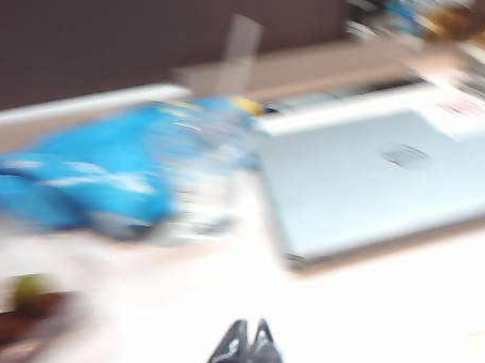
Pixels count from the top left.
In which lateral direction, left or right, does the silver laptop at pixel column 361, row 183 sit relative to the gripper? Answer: right
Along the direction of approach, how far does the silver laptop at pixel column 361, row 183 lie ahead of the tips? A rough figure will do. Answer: 37 cm
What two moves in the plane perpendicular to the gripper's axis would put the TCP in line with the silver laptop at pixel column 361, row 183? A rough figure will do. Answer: 7 cm to the right and 21 cm down
